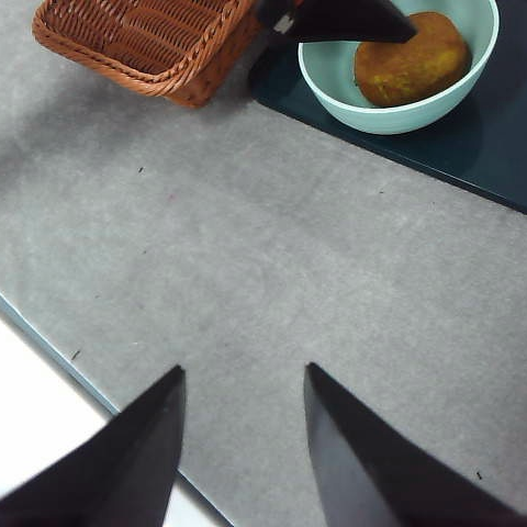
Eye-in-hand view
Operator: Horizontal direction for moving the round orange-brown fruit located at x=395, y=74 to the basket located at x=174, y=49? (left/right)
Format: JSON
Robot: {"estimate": "left"}
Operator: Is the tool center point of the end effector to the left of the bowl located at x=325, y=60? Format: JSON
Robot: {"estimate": true}
